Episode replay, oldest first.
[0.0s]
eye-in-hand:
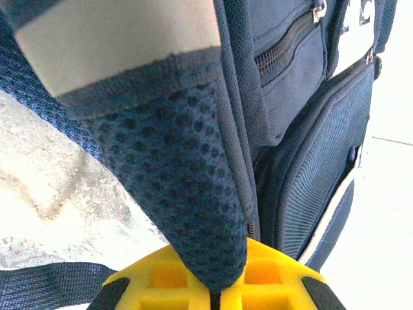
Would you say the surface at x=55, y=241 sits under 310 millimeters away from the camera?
yes

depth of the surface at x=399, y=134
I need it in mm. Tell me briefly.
Depth: 733 millimeters.

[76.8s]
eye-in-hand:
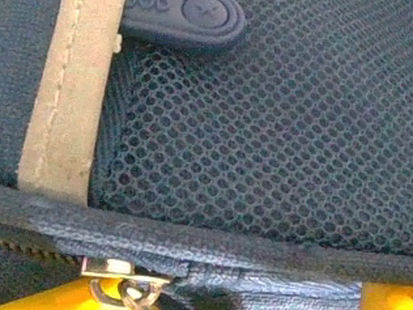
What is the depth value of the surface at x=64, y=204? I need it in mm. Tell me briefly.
The camera is 72 millimeters from the surface at x=64, y=204.

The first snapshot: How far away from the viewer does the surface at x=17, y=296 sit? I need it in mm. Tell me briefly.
Looks like 129 millimeters.

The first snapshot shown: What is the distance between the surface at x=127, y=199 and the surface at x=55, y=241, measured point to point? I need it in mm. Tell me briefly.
Roughly 46 millimeters in a straight line.

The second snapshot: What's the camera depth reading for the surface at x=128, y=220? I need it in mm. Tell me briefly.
Around 73 millimeters.

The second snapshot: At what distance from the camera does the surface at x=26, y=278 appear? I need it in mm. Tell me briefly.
87 millimeters.

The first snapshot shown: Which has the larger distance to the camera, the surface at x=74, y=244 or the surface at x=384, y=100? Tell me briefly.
The farther one is the surface at x=384, y=100.

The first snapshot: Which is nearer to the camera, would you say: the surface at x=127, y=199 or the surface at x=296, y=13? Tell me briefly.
The surface at x=296, y=13 is in front.

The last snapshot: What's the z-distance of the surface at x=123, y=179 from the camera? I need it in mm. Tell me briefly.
About 78 millimeters from the camera.

